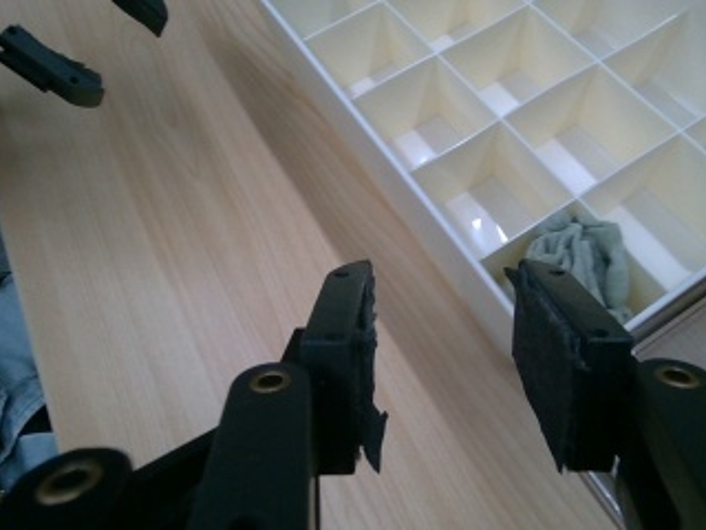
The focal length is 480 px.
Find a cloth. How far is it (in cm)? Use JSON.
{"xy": [590, 259], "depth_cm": 21.6}
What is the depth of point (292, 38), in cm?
24.3
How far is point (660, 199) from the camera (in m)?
0.27
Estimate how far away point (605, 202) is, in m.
0.25
